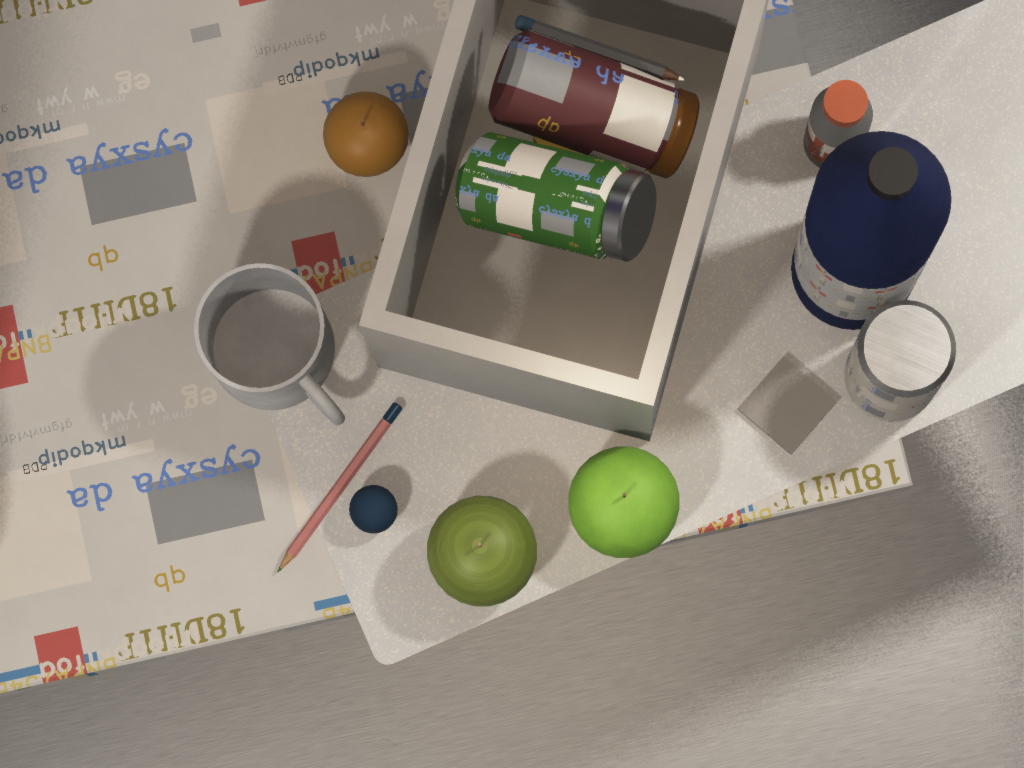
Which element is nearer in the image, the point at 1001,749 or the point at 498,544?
the point at 498,544

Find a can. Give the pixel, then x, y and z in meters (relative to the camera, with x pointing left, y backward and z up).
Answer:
[899, 360], at (-0.258, -2.047, 0.016)

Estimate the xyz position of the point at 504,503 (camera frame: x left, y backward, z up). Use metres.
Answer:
(0.005, -2.113, -0.082)

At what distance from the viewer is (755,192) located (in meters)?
2.19

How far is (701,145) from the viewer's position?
2196 millimetres

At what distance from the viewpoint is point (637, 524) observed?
2.09 metres

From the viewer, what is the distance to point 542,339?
2.18 m

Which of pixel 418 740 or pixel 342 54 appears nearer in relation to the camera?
pixel 342 54

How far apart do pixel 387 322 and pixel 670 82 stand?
25.8cm

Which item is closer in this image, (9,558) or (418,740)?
(9,558)

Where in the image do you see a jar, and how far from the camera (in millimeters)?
(593,104), 2048 millimeters

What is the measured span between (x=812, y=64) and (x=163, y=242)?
2.994ft

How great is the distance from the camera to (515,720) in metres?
2.83

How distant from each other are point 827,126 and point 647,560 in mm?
823

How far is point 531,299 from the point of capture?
2.18 m

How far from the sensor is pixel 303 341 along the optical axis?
218.2cm

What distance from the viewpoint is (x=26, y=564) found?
2167mm

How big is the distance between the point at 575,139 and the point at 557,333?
173mm

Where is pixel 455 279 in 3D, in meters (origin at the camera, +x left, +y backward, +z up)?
(0.040, -2.186, 0.074)
